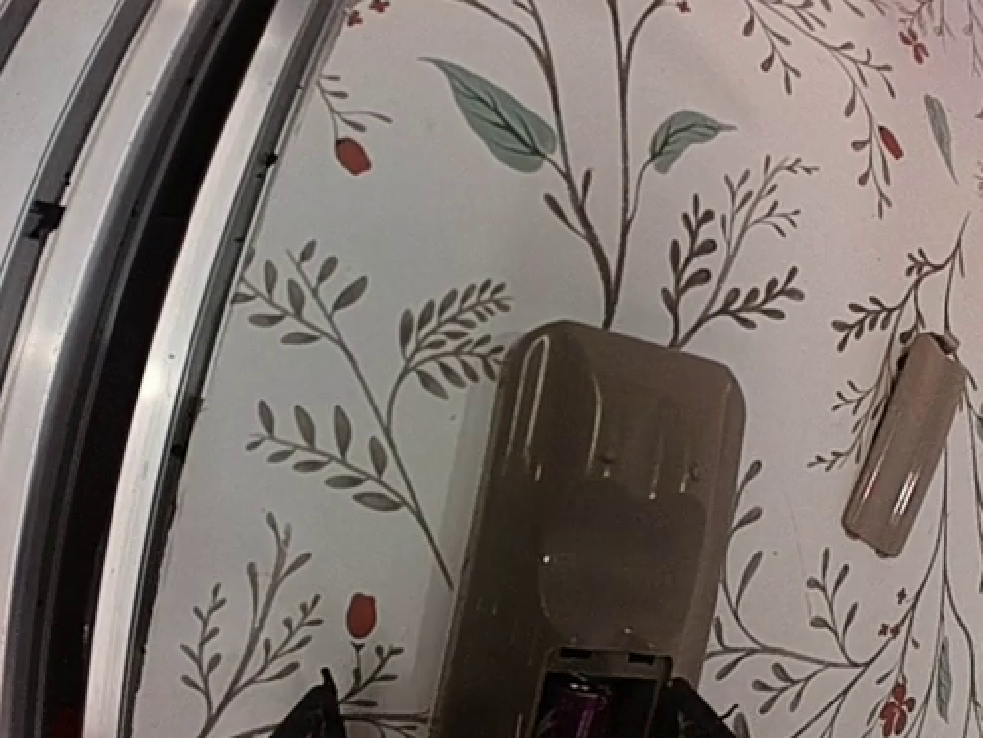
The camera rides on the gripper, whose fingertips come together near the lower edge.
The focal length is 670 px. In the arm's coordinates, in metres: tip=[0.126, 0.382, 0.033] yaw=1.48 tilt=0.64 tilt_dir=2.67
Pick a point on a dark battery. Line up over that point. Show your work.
Dark battery: at (571, 727)
Spot straight below the gripper: (485, 698)
Error right in the image ≈ 0.015 m
Error up in the image ≈ -0.007 m
Image right, in the arm's axes = (cos(yaw), sin(yaw)) = (cos(1.48), sin(1.48)) = (0.091, 0.996)
Image up, in the arm's axes = (-sin(yaw), cos(yaw)) = (-0.996, 0.091)
Move = error right × image right + error up × image up = 0.015 × (0.091, 0.996) + (-0.007) × (-0.996, 0.091) = (0.008, 0.014) m
New position = tip + move = (0.126, 0.382) + (0.008, 0.014) = (0.134, 0.396) m
Distance to move = √(0.008² + 0.014²) = 0.016 m
Lined up already (within 0.02 m)? 0.016 < 0.02, so yes
